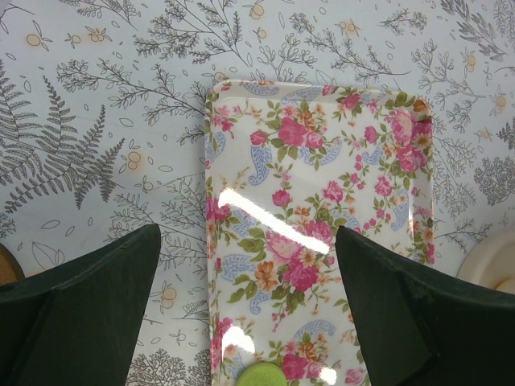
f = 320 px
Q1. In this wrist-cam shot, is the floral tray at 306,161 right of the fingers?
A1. Yes.

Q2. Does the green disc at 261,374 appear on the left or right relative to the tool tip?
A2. right

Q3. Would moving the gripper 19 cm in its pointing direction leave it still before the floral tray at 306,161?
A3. No.

